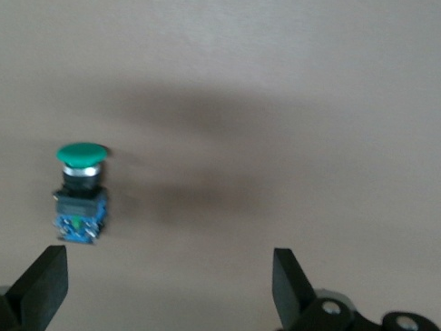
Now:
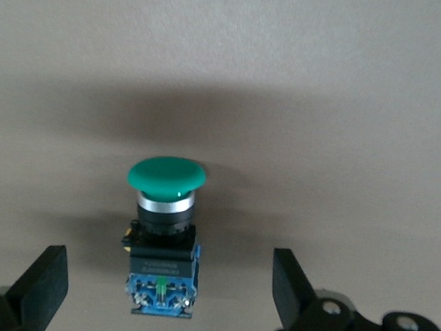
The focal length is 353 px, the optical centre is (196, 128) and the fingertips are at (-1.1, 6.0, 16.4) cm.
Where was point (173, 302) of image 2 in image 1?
[84, 234]
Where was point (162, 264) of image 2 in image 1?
[75, 208]
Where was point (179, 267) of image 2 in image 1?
[86, 211]
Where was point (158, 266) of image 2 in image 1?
[73, 210]
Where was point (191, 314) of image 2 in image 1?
[96, 243]
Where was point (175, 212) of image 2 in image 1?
[84, 176]
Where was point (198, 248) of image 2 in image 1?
[103, 200]
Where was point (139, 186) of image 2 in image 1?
[63, 159]
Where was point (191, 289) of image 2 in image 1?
[94, 225]
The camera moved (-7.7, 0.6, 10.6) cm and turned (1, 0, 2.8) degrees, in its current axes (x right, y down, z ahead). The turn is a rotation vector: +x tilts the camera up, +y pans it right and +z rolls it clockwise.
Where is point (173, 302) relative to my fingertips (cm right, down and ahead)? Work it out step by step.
Match in image 1: (84, 234)
Lens distortion: small
With the camera's turn undone = (84, 234) rotated by (-1, 0, -2.8) degrees = (89, 246)
Parallax in x = 89 − 173 = -84 px
Pixels from centre = 89 − 196 = -107 px
Depth = (focal length × move right − pixels from centre × move ahead) ÷ parallax = (353 × (-7.7) − (-107) × 10.6) ÷ (-84) = (-2718.1 − (-1134.2)) ÷ (-84) = -1583.9 ÷ (-84) = 18.9 cm
Right of the camera = (x − centre x) × depth ÷ focal length = (173 − 196) × 18.9 ÷ 353 = -1.2 cm
Down from the camera = (y − centre y) × depth ÷ focal length = (302 − 128) × 18.9 ÷ 353 = 9.3 cm
Offset = (right, down, depth) − fingertips = (-1.2, 9.3, 18.9) − (-1.1, 6.0, 16.4) = (-0.1, 3.3, 2.5) cm
Between the fingers? no
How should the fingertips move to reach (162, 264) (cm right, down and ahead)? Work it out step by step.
Match in image 1: (75, 208)
Lens distortion: small
With the camera's turn undone = (75, 208) rotated by (-1, 0, -2.8) degrees = (79, 220)
Parallax in x = 79 − 162 = -83 px
Pixels from centre = 79 − 196 = -117 px
Depth = (focal length × move right − pixels from centre × move ahead) ÷ parallax = (353 × (-7.7) − (-117) × 10.6) ÷ (-83) = (-2718.1 − (-1240.2)) ÷ (-83) = -1477.9 ÷ (-83) = 17.8 cm
Right of the camera = (x − centre x) × depth ÷ focal length = (162 − 196) × 17.8 ÷ 353 = -1.7 cm
Down from the camera = (y − centre y) × depth ÷ focal length = (264 − 128) × 17.8 ÷ 353 = 6.9 cm
Offset = (right, down, depth) − fingertips = (-1.7, 6.9, 17.8) − (-1.1, 6.0, 16.4) = (-0.6, 0.9, 1.4) cm
Between the fingers? maybe
